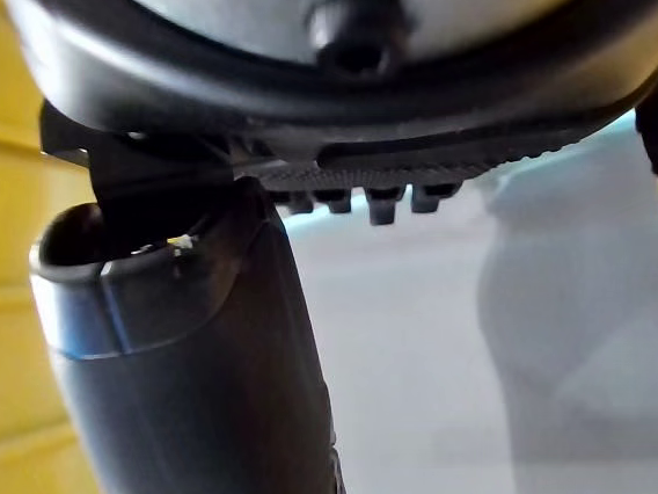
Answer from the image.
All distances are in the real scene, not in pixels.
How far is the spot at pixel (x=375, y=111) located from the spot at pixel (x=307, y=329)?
0.05 m

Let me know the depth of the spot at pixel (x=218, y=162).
0.06 m

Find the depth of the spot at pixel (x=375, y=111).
0.05 m

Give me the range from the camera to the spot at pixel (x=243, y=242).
0.06 m

